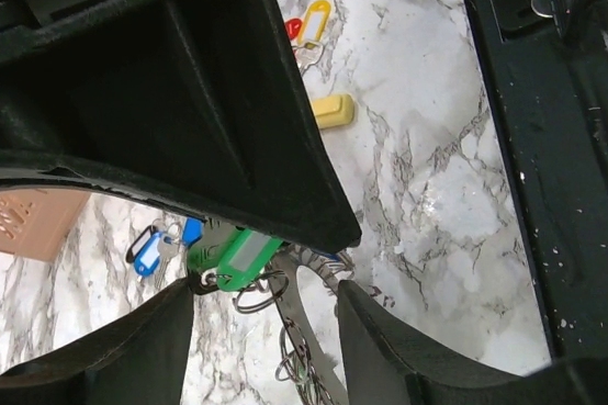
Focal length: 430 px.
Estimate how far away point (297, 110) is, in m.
0.11
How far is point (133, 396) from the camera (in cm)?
8.9
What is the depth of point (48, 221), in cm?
49.7
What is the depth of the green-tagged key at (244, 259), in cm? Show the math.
Physical size ≈ 1.3 cm
Opposite edges: (228, 247), (260, 272)
Apparent size = √((260 − 228)² + (272 − 247)²) = 41 px
Depth = focal length × physical size / apparent size = 430 × 1.3 / 41 = 13.6 cm
